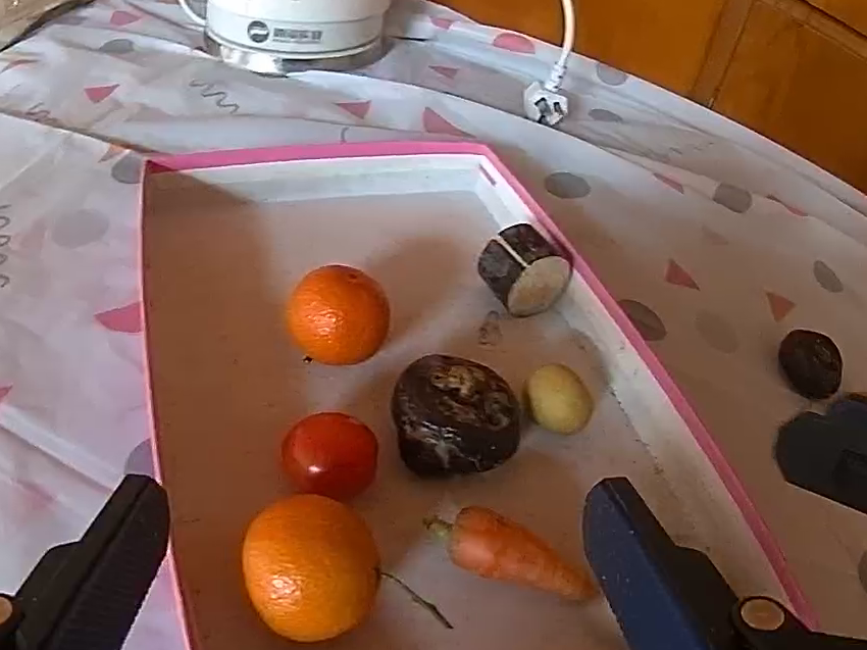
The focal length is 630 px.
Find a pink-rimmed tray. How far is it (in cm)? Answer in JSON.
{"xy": [686, 417], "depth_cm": 21.3}
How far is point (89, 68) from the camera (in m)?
0.41
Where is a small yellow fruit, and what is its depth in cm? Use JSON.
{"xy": [559, 399], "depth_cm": 22.1}
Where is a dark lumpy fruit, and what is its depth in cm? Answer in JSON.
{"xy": [457, 414], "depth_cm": 20.3}
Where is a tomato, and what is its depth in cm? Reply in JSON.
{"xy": [329, 455], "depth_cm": 18.8}
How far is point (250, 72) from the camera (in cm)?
42.9
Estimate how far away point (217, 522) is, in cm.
18.7
